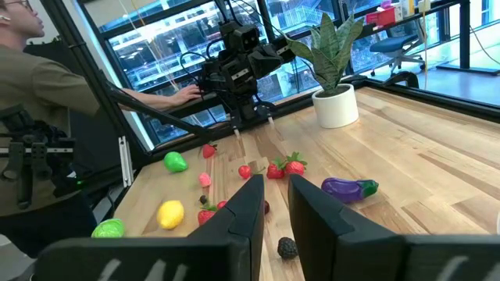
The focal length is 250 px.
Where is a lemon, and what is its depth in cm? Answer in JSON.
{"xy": [169, 215], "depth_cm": 41.7}
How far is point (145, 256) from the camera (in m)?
0.036
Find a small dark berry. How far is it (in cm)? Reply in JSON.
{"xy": [287, 246], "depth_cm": 29.9}
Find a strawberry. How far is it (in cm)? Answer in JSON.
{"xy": [208, 148], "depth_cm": 67.4}
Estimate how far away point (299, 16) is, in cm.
328.6
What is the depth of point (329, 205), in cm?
7.5
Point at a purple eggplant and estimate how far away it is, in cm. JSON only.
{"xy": [348, 190], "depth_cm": 33.6}
